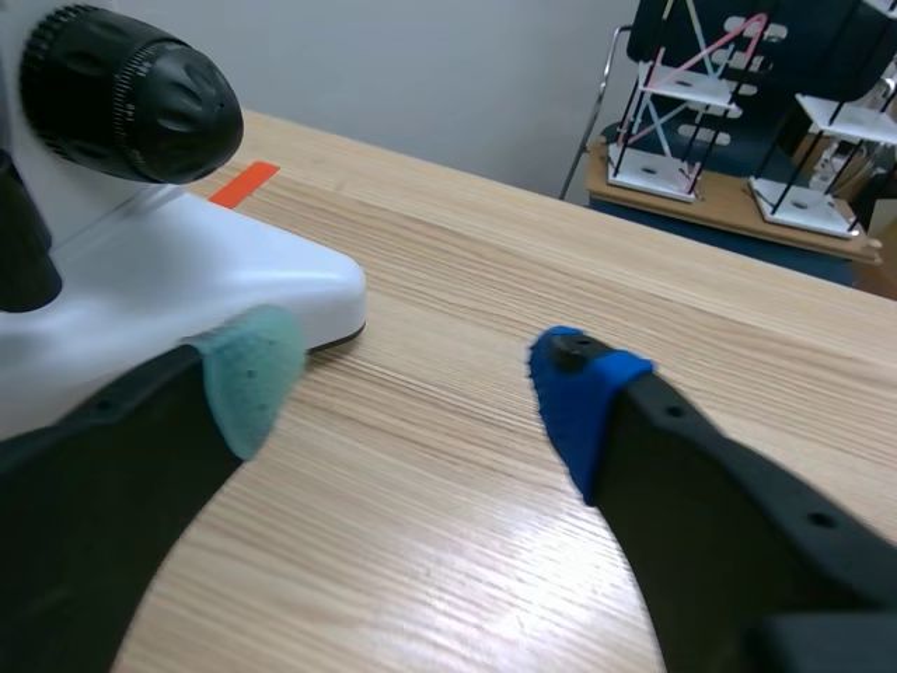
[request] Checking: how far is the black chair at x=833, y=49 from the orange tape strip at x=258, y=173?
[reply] approximately 100.6 centimeters
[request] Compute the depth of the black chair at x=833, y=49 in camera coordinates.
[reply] approximately 91.5 centimeters
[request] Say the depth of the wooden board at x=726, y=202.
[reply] approximately 99.0 centimeters
